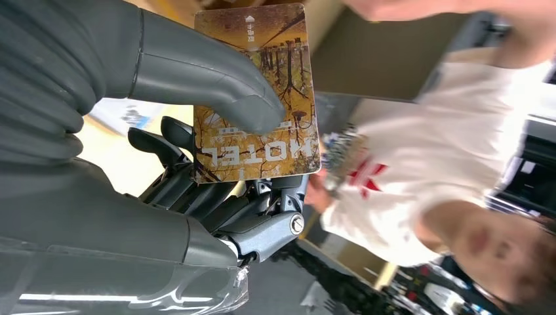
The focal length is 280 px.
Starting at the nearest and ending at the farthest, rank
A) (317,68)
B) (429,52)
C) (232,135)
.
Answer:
(232,135) → (429,52) → (317,68)

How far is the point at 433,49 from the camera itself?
0.34 metres

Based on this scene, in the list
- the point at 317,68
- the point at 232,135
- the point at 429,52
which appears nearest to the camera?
the point at 232,135

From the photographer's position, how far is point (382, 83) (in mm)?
360

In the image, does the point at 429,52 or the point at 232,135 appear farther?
the point at 429,52

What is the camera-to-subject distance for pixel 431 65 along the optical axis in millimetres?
325

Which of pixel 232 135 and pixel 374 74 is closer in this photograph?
pixel 232 135

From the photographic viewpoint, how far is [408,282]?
3.70m

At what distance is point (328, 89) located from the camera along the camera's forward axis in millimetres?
426

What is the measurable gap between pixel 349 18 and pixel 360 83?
190 millimetres

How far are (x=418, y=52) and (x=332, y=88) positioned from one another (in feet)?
0.39

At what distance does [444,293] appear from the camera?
339.5 cm

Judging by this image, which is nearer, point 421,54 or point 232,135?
point 232,135

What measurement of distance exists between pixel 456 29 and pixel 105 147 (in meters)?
0.43

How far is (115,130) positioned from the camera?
12.35 inches

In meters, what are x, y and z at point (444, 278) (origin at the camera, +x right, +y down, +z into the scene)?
(2.229, 1.556, 3.716)

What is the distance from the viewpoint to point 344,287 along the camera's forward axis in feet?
6.10

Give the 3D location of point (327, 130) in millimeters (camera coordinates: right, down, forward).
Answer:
(109, -67, 612)

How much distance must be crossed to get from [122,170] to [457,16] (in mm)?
450

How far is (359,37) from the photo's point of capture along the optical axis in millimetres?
452

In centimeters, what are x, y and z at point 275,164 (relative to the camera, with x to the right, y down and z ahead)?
(-0.1, 0.1, 12.7)

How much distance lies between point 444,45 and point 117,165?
16.25 inches

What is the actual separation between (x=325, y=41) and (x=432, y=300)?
12.741 ft
